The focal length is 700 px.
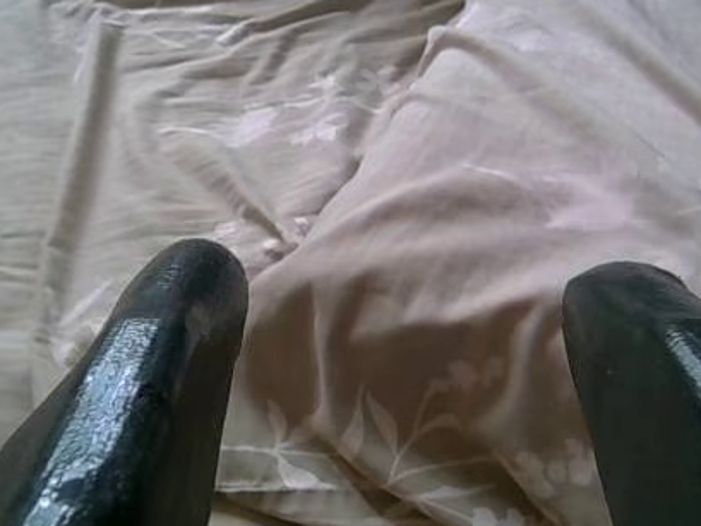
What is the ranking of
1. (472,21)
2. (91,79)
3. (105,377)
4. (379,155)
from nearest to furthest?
(105,377) < (379,155) < (472,21) < (91,79)

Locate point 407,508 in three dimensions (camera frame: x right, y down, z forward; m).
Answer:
(0.027, 0.117, 0.328)

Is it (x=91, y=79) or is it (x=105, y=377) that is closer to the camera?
(x=105, y=377)

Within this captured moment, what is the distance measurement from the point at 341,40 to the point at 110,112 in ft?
0.70

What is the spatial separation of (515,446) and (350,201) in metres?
0.15

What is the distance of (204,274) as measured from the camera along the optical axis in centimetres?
8.9

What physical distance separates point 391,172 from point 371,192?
0.064ft

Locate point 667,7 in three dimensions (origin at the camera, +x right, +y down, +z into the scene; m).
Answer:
(0.212, -0.171, 0.451)

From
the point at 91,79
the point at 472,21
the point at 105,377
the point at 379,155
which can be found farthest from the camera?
the point at 91,79

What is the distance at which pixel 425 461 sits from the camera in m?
0.32

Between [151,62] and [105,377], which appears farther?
[151,62]

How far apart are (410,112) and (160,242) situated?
0.19 metres

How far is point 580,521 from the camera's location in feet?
0.96

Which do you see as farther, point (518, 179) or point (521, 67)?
point (521, 67)

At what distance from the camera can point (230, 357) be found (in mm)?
98

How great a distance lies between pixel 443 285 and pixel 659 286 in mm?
232

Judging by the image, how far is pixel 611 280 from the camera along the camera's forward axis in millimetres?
94

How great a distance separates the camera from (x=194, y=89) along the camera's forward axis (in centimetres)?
58.6

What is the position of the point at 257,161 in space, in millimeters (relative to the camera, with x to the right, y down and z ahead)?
(-70, -76, 518)

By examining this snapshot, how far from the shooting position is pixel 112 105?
1.883ft

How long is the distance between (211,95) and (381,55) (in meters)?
0.15

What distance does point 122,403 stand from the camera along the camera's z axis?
6.3 centimetres

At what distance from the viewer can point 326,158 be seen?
513 mm
